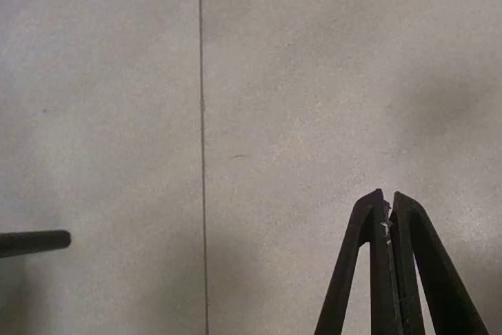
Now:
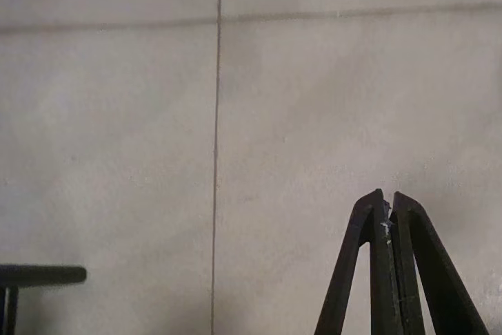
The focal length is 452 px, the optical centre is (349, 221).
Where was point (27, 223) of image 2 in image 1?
[2, 183]
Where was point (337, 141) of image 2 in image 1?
[336, 90]
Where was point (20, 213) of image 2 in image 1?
out of view
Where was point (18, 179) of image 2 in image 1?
out of view
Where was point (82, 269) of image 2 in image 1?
[65, 233]
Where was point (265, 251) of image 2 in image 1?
[259, 213]
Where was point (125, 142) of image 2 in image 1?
[102, 92]
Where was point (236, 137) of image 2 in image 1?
[224, 86]
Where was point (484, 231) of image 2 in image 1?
[495, 191]
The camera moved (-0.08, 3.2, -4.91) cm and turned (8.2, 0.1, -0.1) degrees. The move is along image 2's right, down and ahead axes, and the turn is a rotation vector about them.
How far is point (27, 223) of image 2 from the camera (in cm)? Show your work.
Match in image 1: (2, 183)
Lens distortion: too large to triangulate
Estimated depth ≈ 66.7 cm
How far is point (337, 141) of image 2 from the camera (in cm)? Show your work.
Match in image 1: (336, 90)
Lens distortion: small
Without the rotation = (336, 90) rotated by (-8.2, -0.1, 0.1) degrees = (336, 158)
Parallax in y = 158 − 141 = 17 px
Pixels from centre = 158 − 221 = -63 px
Depth = (focal length × move down − pixels from centre × move ahead) / parallax = (452 × 3.2 − (-63) × (-4.91)) / 17 = (1446.4 − 309.33) / 17 = 1137.07 / 17 = 66.9 cm
